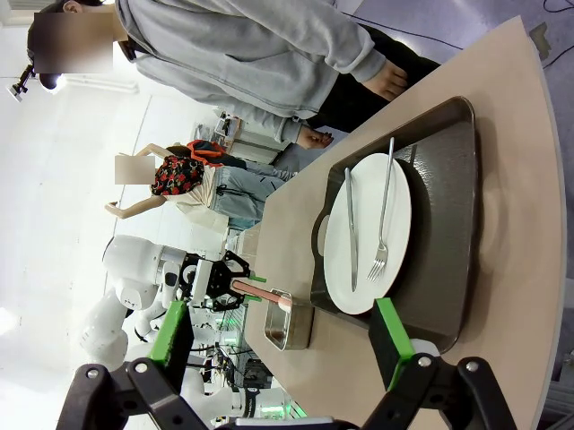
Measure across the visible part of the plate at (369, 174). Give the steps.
True size ≈ 25.3 cm
Edge pixels: (355, 313), (380, 153)
Size in pixels = sqrt((380 - 355)^2 + (313 - 153)^2) = 162 px
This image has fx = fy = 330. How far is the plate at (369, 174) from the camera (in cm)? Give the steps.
Distance = focal length * true size / size in pixels = 330 * 25.3 / 162 = 51.5 cm
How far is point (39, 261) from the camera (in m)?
3.432
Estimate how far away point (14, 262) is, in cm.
327.6
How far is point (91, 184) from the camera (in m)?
3.720
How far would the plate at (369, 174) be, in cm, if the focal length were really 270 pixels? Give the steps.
Distance = focal length * true size / size in pixels = 270 * 25.3 / 162 = 42.2 cm
